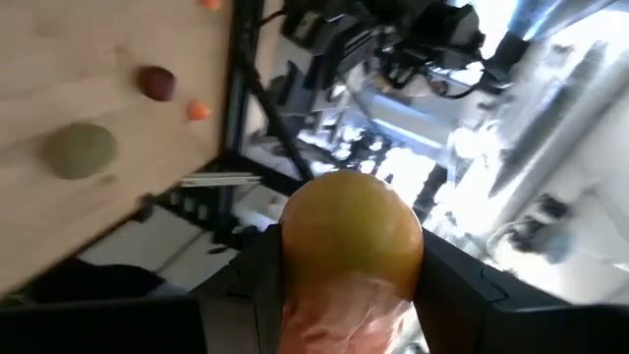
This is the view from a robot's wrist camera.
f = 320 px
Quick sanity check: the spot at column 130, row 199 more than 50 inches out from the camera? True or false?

False

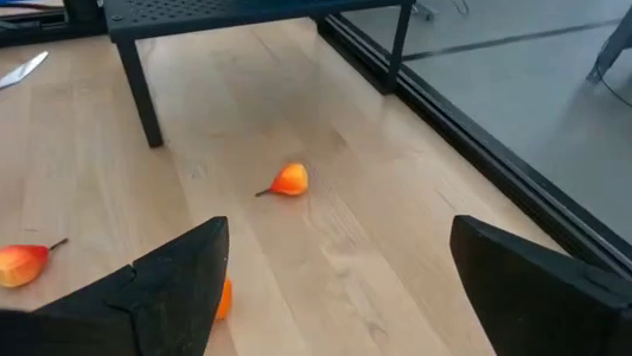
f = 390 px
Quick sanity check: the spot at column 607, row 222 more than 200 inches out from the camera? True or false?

False

